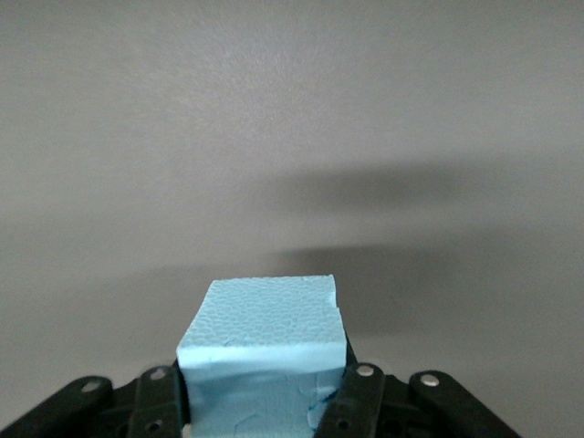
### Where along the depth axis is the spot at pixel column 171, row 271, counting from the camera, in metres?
0.267m

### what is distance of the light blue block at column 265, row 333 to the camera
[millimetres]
119mm

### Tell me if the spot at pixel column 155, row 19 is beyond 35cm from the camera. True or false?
false

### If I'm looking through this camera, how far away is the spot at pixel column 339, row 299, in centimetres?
26.7cm

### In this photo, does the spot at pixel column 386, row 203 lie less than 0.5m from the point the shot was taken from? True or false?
true

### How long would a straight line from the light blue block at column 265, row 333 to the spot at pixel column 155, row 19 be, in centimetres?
21.5cm

